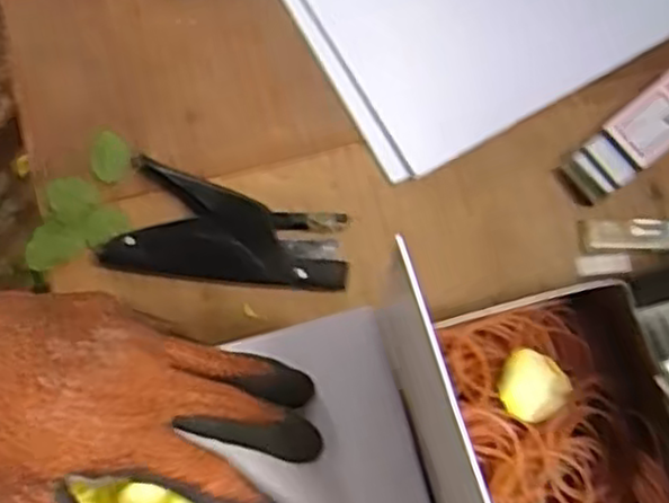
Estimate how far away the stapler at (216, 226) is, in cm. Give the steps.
Endpoints: (137, 229), (344, 288)
Real span ≈ 13.7 cm
Span in pixels = √((344 - 137)² + (288 - 229)²) = 215 px
Focal length ≈ 790 px
Depth = focal length · real span / span in pixels = 790 · 13.7 / 215 = 50.3 cm
